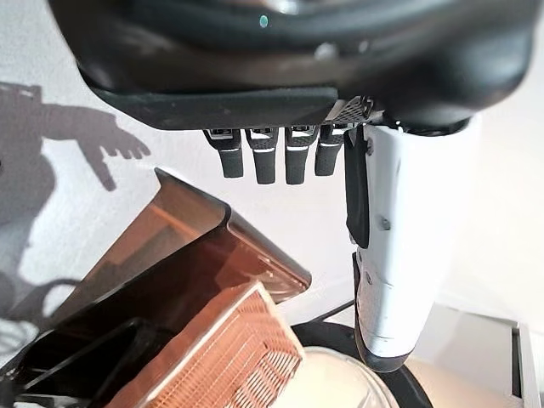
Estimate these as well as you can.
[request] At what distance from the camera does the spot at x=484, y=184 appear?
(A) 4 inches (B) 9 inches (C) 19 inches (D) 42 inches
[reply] (D)
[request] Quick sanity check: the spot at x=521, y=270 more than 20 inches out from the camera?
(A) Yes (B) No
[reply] (A)
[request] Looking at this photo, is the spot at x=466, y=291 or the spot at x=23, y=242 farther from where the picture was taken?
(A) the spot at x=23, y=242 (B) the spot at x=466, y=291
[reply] (B)
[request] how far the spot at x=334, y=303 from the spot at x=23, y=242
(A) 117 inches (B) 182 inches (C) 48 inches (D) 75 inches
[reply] (C)
